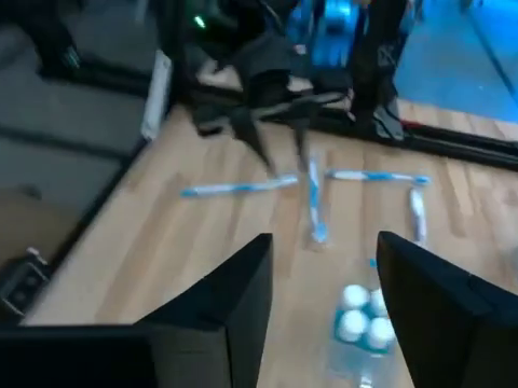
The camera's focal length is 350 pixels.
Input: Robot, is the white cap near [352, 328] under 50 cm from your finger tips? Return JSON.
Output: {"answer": true}
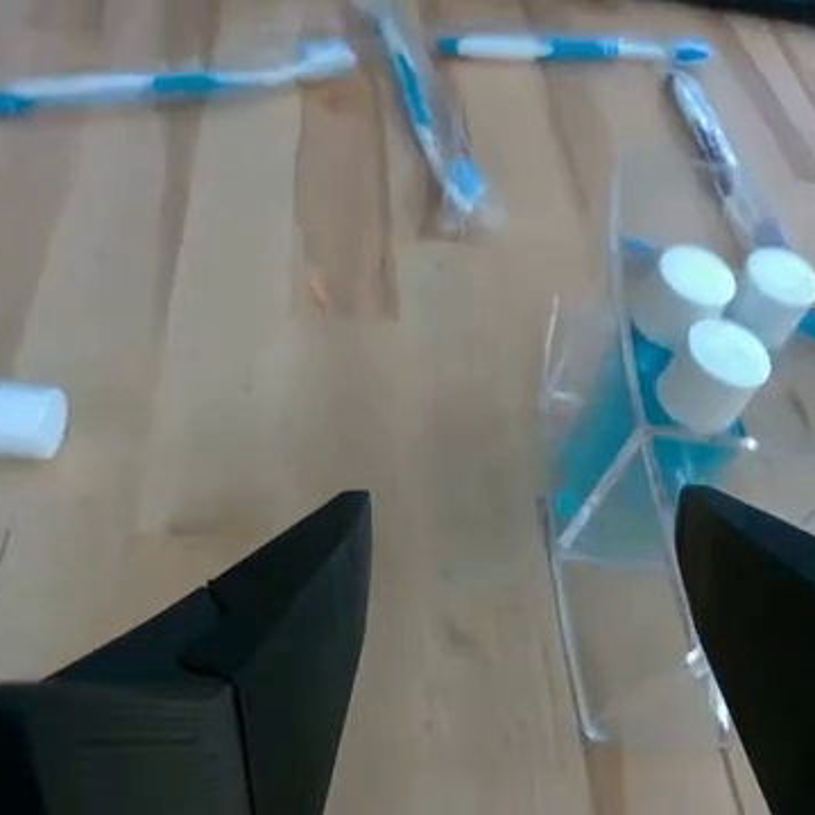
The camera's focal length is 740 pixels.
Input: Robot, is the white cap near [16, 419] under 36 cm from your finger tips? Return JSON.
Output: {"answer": true}
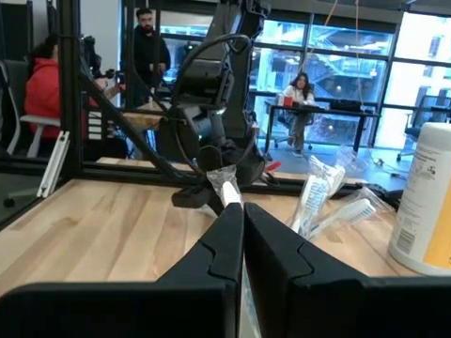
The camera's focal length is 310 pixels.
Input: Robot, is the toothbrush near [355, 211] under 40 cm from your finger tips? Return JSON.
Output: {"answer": true}
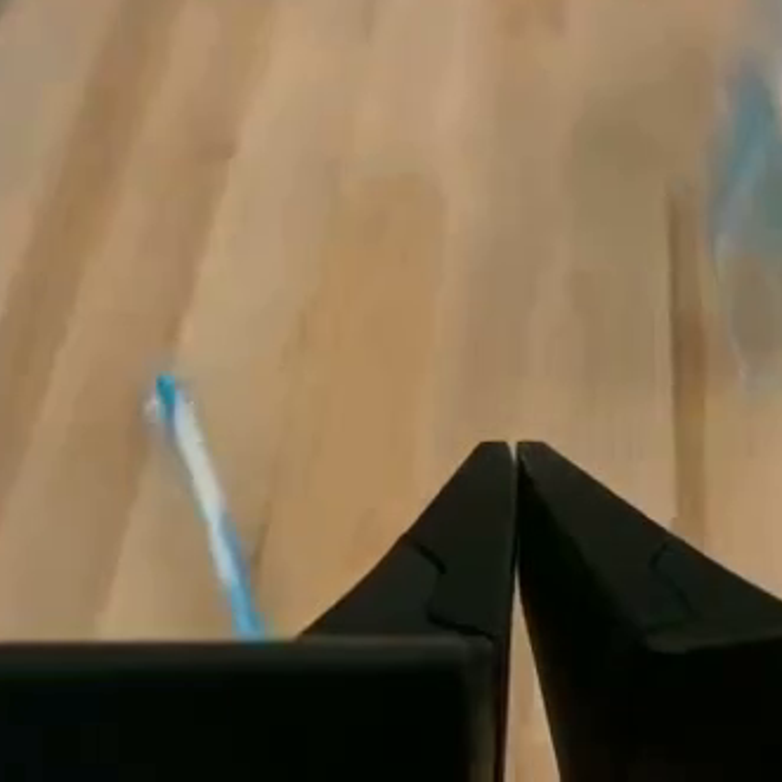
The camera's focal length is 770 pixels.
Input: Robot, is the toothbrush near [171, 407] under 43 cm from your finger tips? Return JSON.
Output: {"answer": true}
